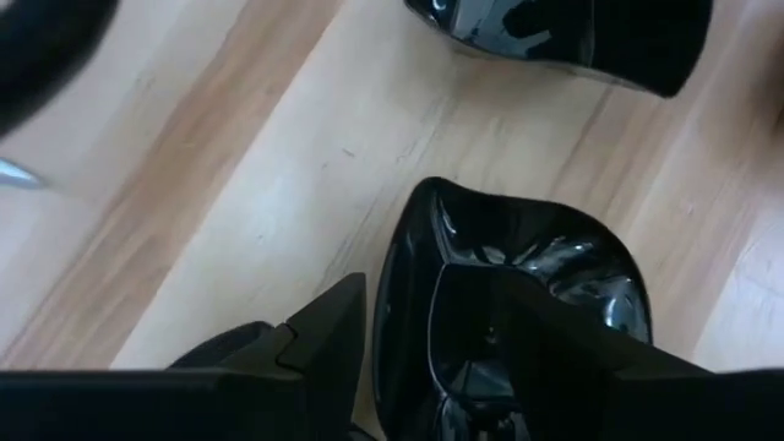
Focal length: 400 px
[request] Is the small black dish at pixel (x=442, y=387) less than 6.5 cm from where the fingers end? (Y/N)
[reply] Y.
